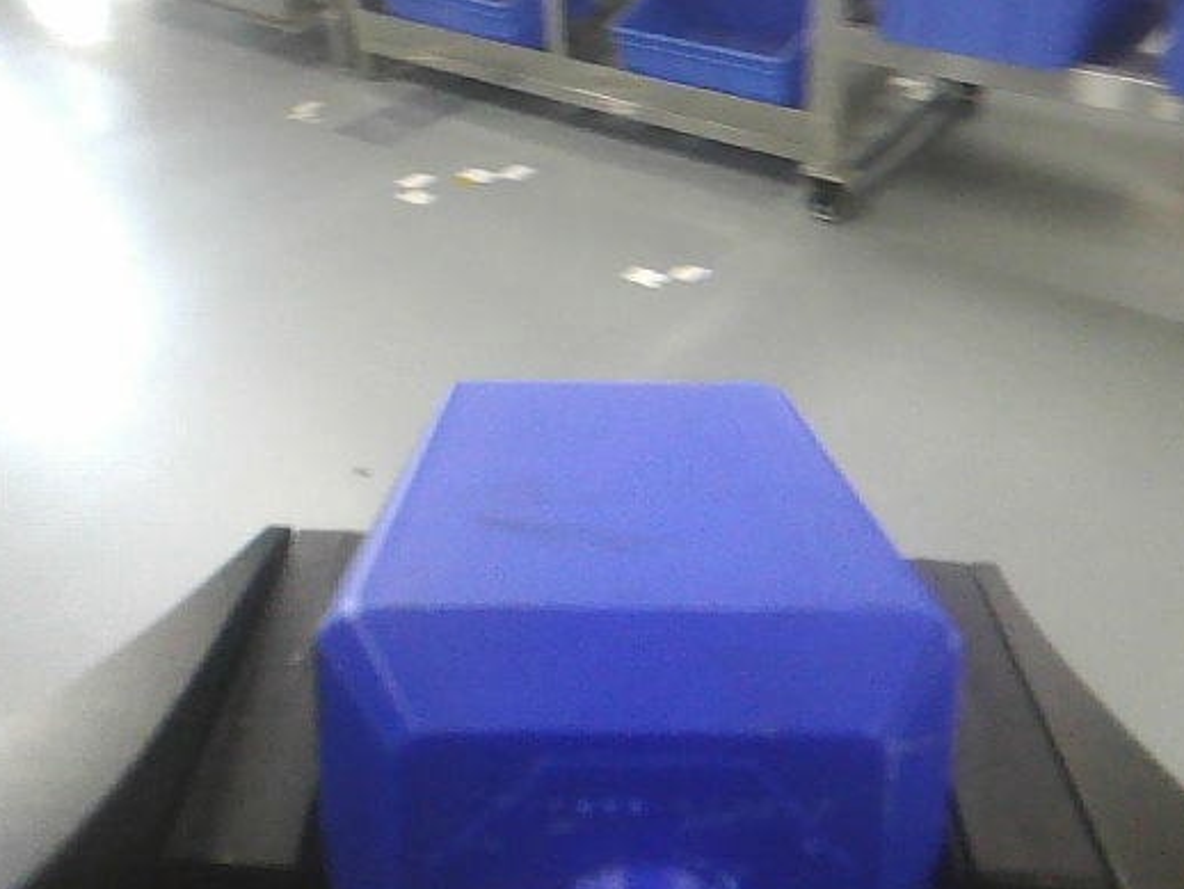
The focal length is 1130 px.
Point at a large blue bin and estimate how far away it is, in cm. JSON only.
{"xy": [638, 673], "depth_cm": 7.8}
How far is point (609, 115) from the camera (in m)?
2.64
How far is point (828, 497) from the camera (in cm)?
10.2
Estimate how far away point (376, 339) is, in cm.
192.8
